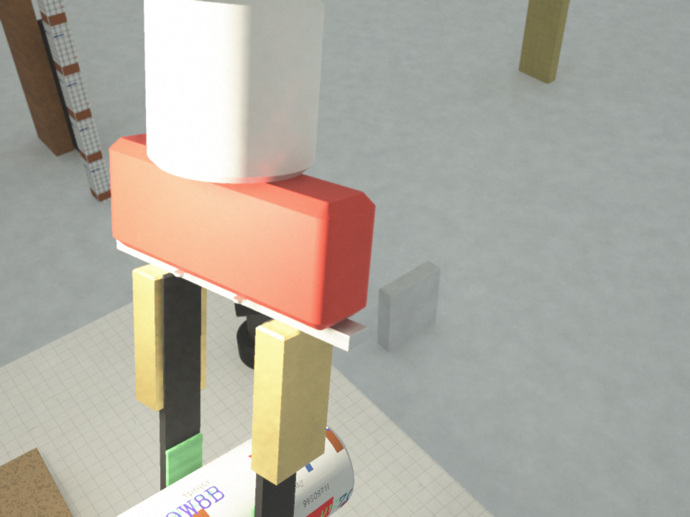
Q: Is the spot at pixel [24, 446] less than 1 metre away from where the picture was taken?
A: Yep.
Q: What's the depth of the spot at pixel [453, 191] in this frame, in m? Roughly is fine. Reply in plain English.
A: The image puts the spot at pixel [453, 191] at a depth of 2.6 metres.
Q: The spot at pixel [47, 114] is how far from the spot at pixel [24, 446], in m? Roughly is fine. Reply in plain English.
A: Between the spot at pixel [24, 446] and the spot at pixel [47, 114], the distance is 2.1 metres.
Q: how much farther is the spot at pixel [446, 88] compared to the spot at pixel [47, 114]
(in m) Roughly is fine. Reply in plain English.
A: Compared with the spot at pixel [47, 114], the spot at pixel [446, 88] is farther from the lens by 0.5 metres.
Q: Hey, which is nearer the camera, the spot at pixel [250, 329] or the spot at pixel [175, 286]? Reply in plain English.
A: Comparing the spot at pixel [250, 329] and the spot at pixel [175, 286], the smaller distance from the camera belongs to the spot at pixel [175, 286].
Q: camera to the spot at pixel [606, 218] distance pls
(in m) Roughly is fine. Reply in plain English.
A: Seen from the camera, the spot at pixel [606, 218] lies at a depth of 2.5 metres.
